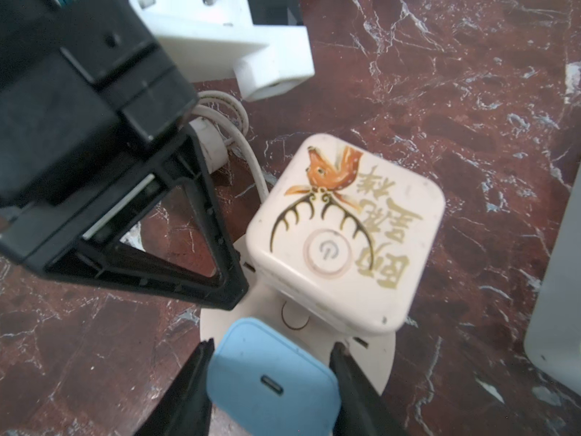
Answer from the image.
What's the z-distance of the spot at pixel (414, 168) from the camera? -> Looks like 0.194 m.
Give the depth of the spot at pixel (283, 60) relative to the camera. -> I'd estimate 0.107 m.
From the camera's point of view, which is nearer: the spot at pixel (25, 137) or the spot at pixel (365, 133)? -> The closer one is the spot at pixel (25, 137).
depth of the spot at pixel (356, 186) -> Somewhere near 0.083 m.
Give me the range from the camera to the spot at pixel (317, 141). -> That's 0.088 m.
how far away is the spot at pixel (283, 60) from the spot at pixel (414, 168) -> 0.134 m or so.
